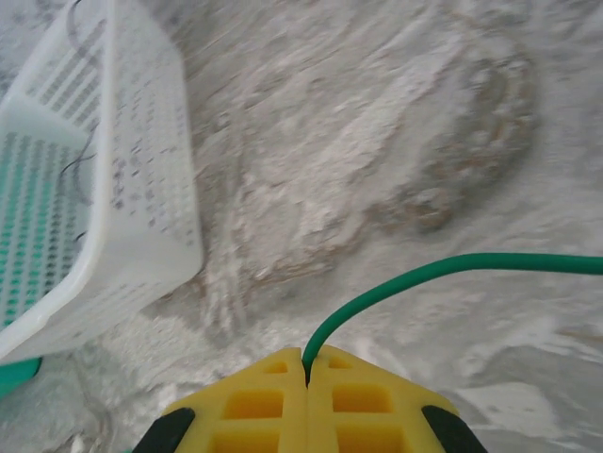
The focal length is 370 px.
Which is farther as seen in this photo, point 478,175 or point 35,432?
point 35,432

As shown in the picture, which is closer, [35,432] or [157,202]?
[157,202]

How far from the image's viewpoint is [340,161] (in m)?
0.24

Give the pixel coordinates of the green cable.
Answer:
[510, 260]

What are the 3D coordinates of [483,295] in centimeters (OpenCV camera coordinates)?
(8.4, 3.2, 16.9)

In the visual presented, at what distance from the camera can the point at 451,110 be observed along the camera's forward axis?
8.05 inches

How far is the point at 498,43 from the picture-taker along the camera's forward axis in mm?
199

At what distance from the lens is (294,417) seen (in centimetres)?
6.1

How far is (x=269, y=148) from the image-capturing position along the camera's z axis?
288 millimetres

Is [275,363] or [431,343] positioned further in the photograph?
[431,343]

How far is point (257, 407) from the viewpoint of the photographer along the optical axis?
2.88 inches

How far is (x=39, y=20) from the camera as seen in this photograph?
433 millimetres

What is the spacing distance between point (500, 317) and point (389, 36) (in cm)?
19.1

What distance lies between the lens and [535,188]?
0.17 m

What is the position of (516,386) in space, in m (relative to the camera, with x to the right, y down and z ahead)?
(0.089, 0.066, 0.152)

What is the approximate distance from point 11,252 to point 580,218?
471mm

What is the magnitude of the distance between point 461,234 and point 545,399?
0.08 meters

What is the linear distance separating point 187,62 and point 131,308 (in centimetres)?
27.8
